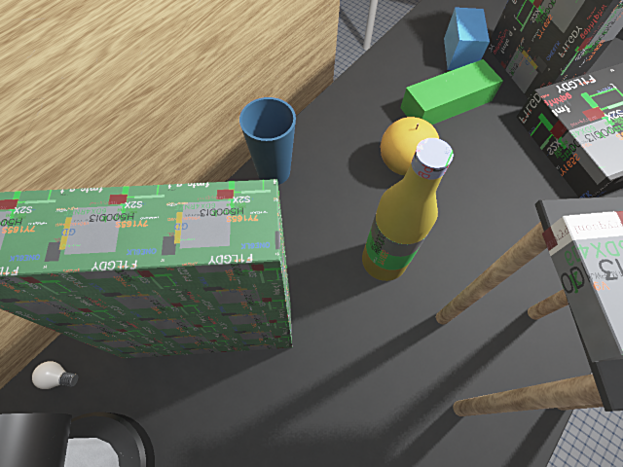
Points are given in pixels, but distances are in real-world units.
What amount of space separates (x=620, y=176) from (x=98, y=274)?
24.26 inches

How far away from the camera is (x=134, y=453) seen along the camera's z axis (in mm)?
407

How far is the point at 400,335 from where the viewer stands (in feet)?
1.633

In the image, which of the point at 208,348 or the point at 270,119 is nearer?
the point at 208,348

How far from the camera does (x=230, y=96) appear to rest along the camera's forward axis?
3.184 feet

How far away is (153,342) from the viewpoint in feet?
1.362

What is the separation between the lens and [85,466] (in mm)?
343

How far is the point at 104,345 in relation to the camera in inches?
16.24

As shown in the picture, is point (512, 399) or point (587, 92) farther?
point (587, 92)

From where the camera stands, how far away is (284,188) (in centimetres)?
58.7

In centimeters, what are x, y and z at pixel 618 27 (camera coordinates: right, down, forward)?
(41.4, -27.8, 54.9)

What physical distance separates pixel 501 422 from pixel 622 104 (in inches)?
19.03

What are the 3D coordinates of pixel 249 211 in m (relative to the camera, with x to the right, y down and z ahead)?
(-0.038, -0.014, 0.253)

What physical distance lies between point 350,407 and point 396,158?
320 millimetres

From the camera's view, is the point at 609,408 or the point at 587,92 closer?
the point at 609,408

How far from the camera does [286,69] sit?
109.5cm

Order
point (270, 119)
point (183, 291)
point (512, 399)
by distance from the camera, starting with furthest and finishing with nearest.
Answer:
point (270, 119) → point (512, 399) → point (183, 291)

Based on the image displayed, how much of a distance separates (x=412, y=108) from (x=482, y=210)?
189 millimetres

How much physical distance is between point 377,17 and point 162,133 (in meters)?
1.295

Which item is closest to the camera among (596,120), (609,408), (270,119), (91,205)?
(609,408)

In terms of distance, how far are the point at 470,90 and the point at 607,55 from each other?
314 millimetres

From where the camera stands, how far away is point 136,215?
9.87 inches

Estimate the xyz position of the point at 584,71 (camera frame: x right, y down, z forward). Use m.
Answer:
(0.413, -0.245, 0.616)
